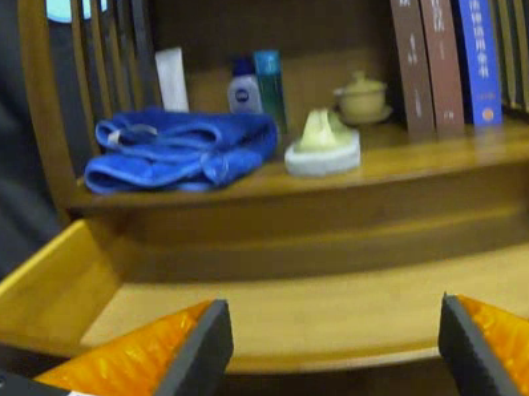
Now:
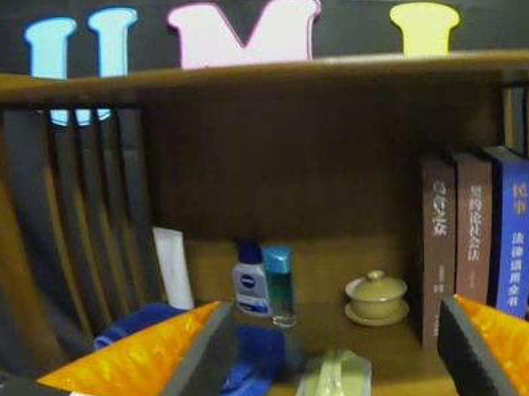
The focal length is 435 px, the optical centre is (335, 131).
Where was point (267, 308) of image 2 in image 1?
[261, 112]
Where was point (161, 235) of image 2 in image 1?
[162, 59]
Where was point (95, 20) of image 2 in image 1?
out of view
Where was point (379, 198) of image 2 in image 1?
[355, 16]
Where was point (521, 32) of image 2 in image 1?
out of view
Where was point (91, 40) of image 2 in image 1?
out of view
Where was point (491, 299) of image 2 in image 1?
[462, 71]
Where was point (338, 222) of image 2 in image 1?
[321, 40]
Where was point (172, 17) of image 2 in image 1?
out of view
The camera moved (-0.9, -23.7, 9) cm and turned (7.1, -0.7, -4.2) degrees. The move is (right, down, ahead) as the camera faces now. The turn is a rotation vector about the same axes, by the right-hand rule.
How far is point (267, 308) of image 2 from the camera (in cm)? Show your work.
Match in image 1: (261, 112)
Lens distortion: too large to triangulate
Estimated depth ≈ 57.0 cm
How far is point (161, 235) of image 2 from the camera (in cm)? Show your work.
Match in image 1: (162, 59)
Lens distortion: too large to triangulate
Estimated depth ≈ 55.7 cm
